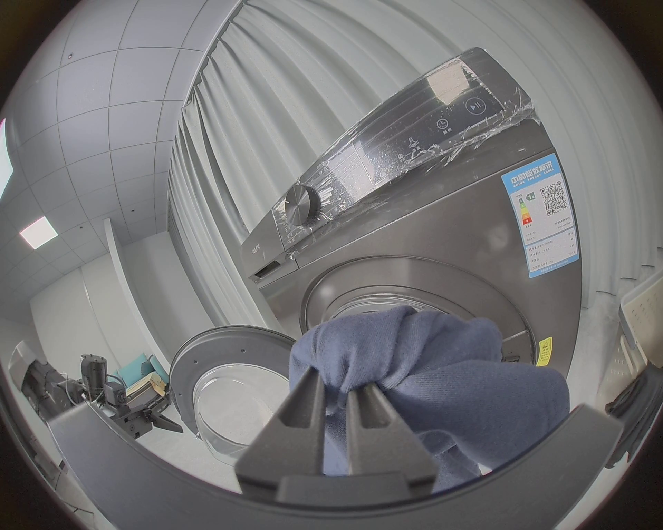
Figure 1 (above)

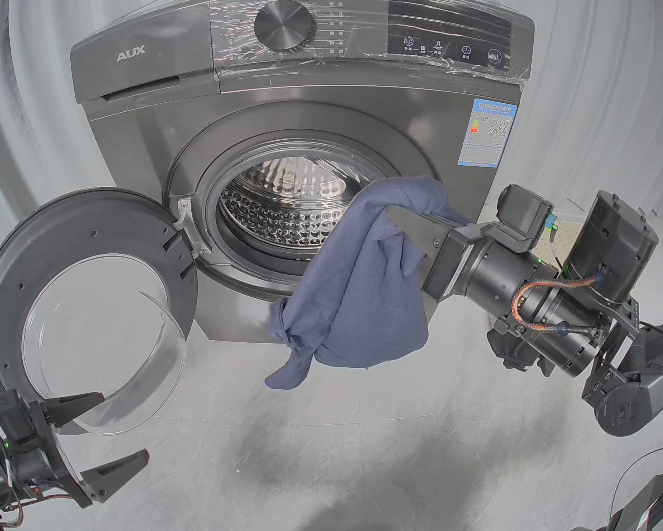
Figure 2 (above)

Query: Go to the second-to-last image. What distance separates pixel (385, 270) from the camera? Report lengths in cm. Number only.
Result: 24.1
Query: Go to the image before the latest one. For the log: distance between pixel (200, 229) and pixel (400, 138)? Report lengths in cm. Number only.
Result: 191.7
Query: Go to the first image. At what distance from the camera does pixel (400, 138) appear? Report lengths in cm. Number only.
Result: 15.5
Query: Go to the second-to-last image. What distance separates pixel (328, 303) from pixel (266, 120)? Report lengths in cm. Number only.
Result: 110.1
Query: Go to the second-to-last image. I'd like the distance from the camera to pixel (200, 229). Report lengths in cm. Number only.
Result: 149.9
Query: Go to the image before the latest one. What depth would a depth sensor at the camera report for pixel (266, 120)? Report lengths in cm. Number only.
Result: 83.1
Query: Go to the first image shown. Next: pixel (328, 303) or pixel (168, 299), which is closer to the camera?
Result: pixel (328, 303)
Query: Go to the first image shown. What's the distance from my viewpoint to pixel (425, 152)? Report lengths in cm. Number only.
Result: 14.3
